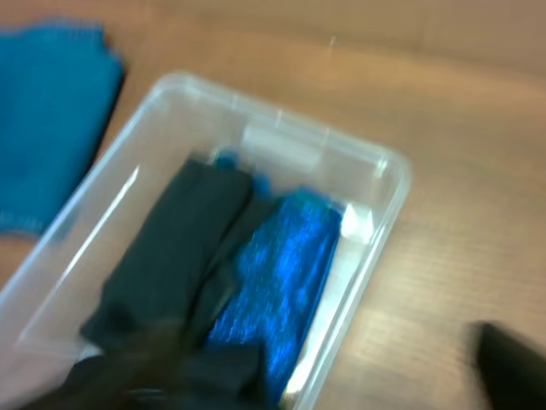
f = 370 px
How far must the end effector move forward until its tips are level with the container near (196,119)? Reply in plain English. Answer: For the fingertips to be even with the container near (196,119), the arm must advance 33.3 centimetres.
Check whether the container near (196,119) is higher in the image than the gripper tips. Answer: Yes.
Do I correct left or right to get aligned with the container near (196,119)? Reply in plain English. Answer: To reach the container near (196,119), the hand has to go left.
